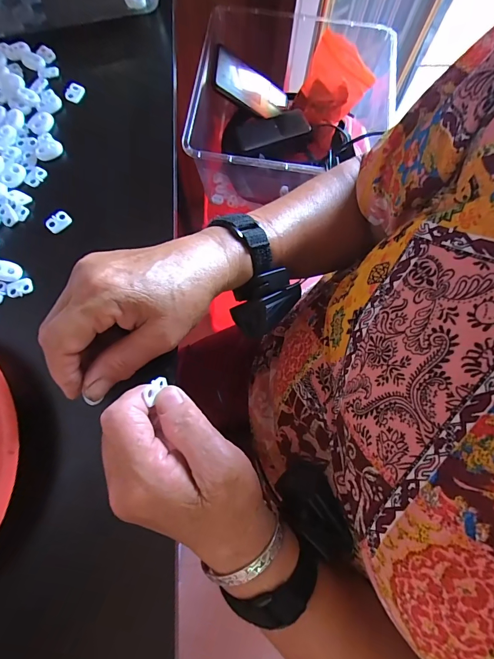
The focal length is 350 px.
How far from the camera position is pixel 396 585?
0.570 feet

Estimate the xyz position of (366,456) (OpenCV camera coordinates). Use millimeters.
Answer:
(68, 72, 196)

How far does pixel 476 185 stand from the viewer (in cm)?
17.7

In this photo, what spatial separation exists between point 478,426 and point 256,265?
17.2cm

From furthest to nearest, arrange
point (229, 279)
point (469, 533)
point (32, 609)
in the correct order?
point (32, 609), point (229, 279), point (469, 533)

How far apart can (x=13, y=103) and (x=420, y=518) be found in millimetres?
434

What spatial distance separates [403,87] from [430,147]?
1156 mm

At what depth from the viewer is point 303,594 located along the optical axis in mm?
203

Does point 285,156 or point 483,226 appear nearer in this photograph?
point 483,226

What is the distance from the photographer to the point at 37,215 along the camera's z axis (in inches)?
11.48

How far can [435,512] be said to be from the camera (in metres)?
0.160

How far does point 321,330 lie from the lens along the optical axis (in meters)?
0.287

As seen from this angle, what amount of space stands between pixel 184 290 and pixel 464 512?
0.602ft

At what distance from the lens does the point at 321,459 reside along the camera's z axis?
26.0 cm

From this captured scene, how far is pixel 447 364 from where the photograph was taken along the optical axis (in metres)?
0.168

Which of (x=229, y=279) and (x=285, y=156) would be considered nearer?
(x=229, y=279)

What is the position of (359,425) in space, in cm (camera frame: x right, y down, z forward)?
(6.6, 5.7, 20.5)

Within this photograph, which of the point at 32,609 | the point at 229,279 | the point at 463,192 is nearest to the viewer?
the point at 463,192

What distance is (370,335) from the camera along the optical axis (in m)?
0.202

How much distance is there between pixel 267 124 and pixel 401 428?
1.963 ft

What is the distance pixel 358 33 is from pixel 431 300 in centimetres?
61.6

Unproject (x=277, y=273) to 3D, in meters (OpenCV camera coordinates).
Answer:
(0.024, -0.044, 0.271)
